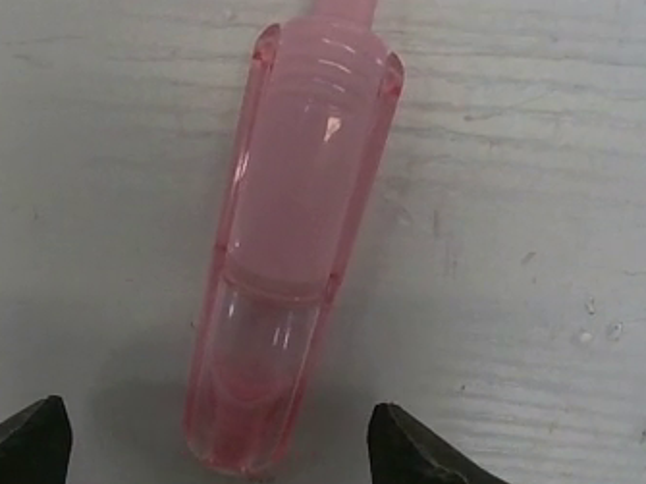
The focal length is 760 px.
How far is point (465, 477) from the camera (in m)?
0.105
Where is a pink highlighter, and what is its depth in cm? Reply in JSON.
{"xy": [323, 87], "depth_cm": 13.0}
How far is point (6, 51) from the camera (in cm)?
14.2
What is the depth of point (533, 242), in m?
0.145
